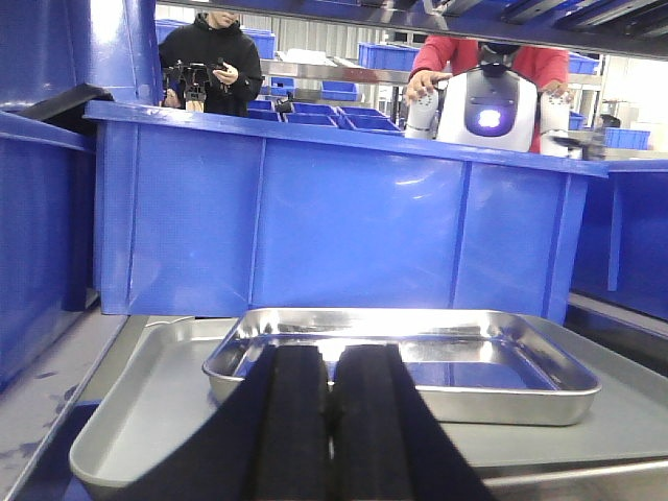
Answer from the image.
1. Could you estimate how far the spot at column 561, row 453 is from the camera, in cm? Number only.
30.4
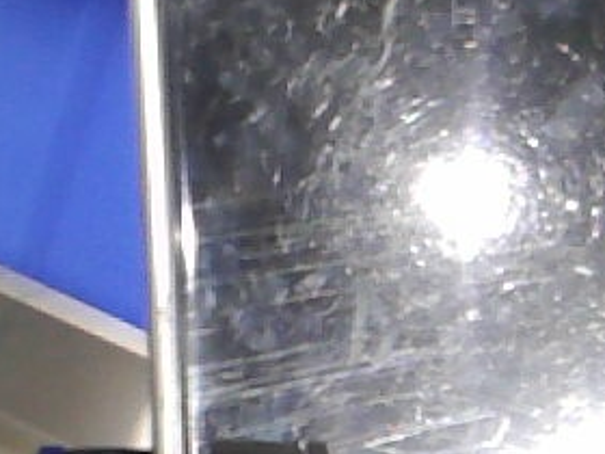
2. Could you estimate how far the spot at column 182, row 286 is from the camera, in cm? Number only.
14.5
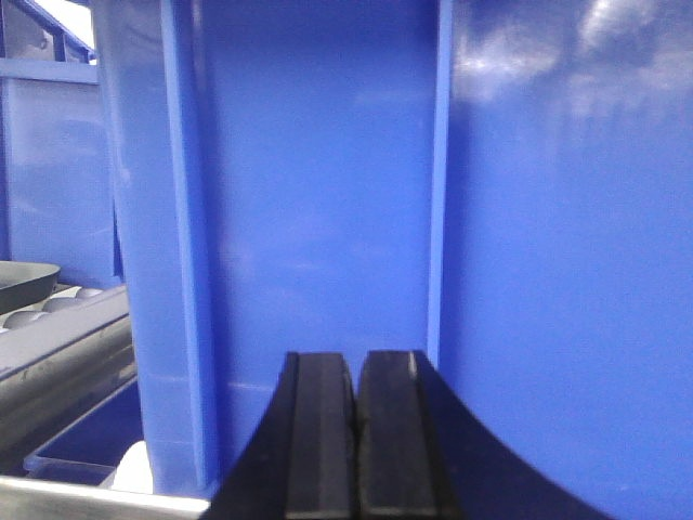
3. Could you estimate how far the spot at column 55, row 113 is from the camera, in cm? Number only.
43.2
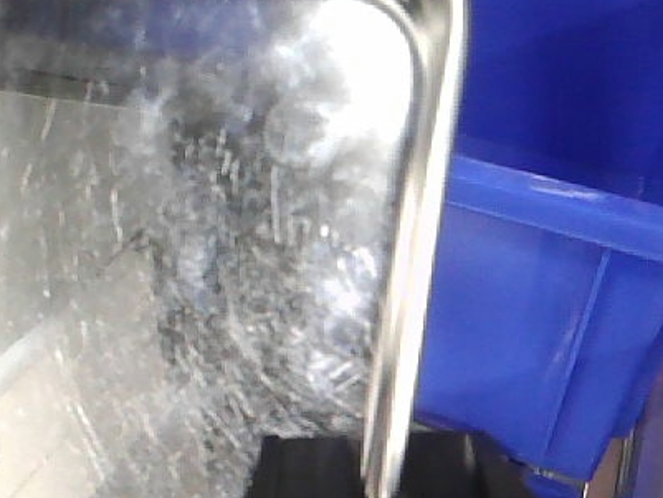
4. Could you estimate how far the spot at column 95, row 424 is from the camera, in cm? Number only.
16.8
